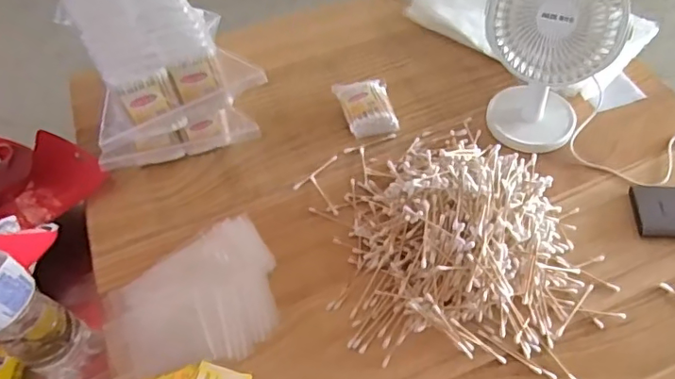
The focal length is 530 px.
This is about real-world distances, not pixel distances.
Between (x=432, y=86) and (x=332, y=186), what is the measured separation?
0.231 m

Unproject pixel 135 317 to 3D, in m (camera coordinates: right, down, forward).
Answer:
(-0.190, 0.123, 0.530)

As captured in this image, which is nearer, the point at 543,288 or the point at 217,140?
the point at 543,288

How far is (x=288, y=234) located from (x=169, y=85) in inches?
8.10

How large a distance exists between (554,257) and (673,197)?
0.562 ft

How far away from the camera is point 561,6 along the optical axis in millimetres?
547

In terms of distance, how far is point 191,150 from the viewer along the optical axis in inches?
27.71

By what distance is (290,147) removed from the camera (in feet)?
2.346

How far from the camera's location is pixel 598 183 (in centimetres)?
62.0

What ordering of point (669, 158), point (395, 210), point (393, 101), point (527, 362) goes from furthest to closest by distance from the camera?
point (393, 101) → point (669, 158) → point (395, 210) → point (527, 362)

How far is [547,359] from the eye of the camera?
49.8 cm

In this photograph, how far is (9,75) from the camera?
191.7 centimetres

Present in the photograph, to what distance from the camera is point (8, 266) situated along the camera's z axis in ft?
1.671

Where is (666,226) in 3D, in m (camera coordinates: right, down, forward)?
(0.367, 0.041, 0.557)

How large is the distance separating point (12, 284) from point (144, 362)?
134 millimetres

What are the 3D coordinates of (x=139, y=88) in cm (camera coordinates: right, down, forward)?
(-20.4, -10.5, 59.0)

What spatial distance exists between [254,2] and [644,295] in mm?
1708

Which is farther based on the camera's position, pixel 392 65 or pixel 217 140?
pixel 392 65

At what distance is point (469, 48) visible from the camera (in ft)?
2.610

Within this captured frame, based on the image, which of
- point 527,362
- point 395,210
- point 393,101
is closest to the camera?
point 527,362

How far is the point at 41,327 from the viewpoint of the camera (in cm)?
58.4

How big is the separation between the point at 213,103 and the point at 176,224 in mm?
149

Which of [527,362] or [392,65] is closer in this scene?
[527,362]
